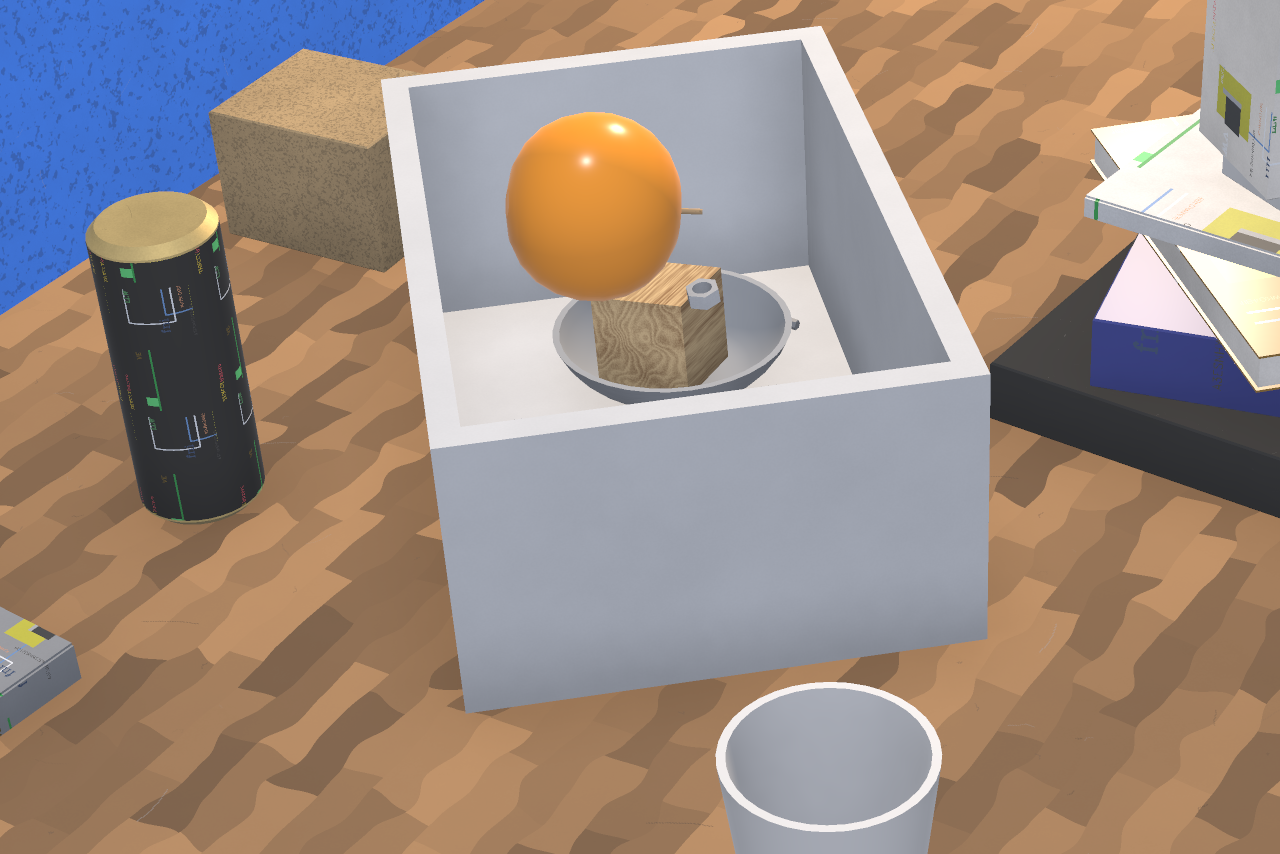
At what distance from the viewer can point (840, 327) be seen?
1141mm

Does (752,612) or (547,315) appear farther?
(547,315)

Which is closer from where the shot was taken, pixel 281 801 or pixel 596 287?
pixel 281 801

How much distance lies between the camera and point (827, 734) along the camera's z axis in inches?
32.38

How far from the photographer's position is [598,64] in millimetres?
1135

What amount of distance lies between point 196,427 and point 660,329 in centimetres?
19.9

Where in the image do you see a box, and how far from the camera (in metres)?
[312,160], 1.219 metres

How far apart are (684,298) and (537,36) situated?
16.07 inches

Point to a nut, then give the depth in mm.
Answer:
(703, 294), 1071 mm

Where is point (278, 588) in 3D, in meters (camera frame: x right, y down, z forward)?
(-0.146, 0.065, 1.028)

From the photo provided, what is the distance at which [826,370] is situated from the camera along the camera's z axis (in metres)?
1.130

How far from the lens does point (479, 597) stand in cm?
92.7

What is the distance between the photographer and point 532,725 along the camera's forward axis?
94.7 cm

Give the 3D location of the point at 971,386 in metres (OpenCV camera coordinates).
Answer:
(0.118, -0.014, 0.907)

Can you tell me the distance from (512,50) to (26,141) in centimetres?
30.4

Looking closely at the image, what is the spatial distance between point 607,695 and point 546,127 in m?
0.251

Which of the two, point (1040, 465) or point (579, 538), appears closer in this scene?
point (579, 538)

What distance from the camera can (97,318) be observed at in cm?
121.6

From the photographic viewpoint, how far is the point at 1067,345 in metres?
1.087
